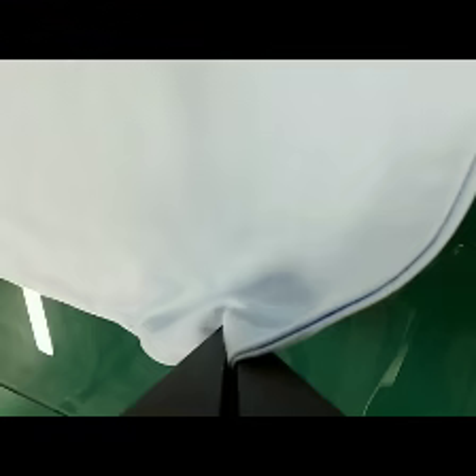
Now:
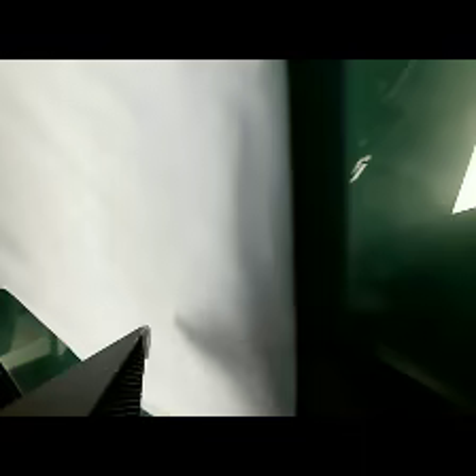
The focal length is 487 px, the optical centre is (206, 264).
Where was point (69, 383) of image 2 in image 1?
on the gripper
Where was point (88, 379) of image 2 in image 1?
on the gripper
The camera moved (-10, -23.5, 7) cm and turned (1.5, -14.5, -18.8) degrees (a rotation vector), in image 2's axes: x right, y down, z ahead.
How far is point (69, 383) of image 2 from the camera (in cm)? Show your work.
In image 1: it moves with the camera, so can't triangulate
Depth by eye ~ 11.8 cm
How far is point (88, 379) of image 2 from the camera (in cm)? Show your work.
In image 1: it moves with the camera, so can't triangulate
Depth by eye ~ 12.1 cm
